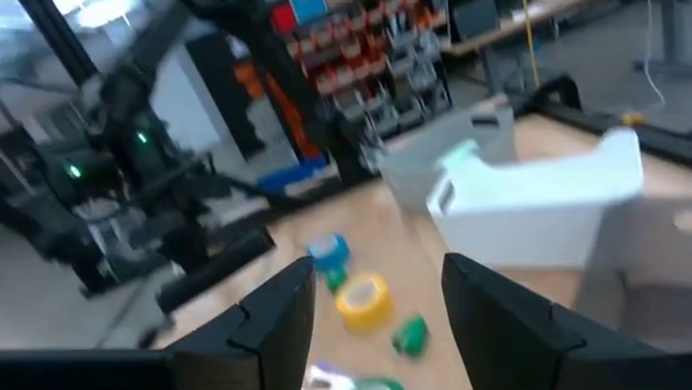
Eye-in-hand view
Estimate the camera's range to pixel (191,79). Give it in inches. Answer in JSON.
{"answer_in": 159}
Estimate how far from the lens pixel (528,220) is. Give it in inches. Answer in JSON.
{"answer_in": 14}
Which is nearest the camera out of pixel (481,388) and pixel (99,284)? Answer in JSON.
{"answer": "pixel (481,388)"}
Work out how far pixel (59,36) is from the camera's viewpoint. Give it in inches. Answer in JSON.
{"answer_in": 25}
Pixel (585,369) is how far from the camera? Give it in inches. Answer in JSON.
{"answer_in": 2}
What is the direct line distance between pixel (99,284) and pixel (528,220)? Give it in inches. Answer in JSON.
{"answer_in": 34}
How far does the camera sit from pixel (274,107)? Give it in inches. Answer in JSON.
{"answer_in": 114}
